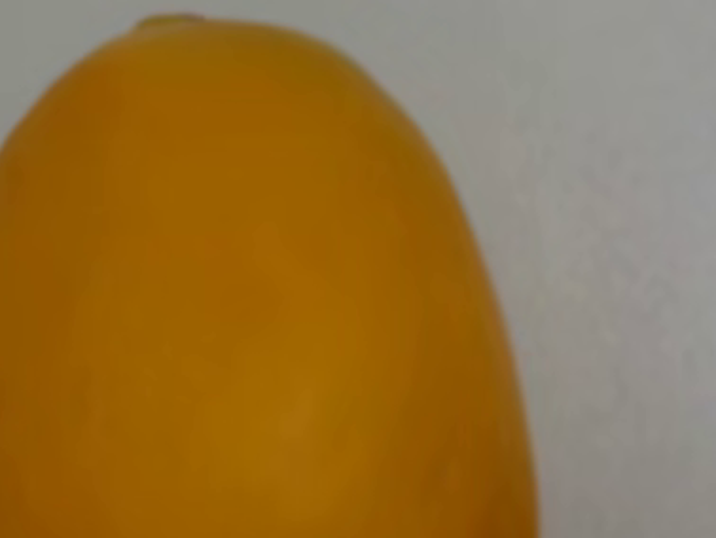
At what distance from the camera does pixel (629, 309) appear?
0.129 metres

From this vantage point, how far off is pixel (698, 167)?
0.131 metres

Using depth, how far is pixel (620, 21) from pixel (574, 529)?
0.058 metres

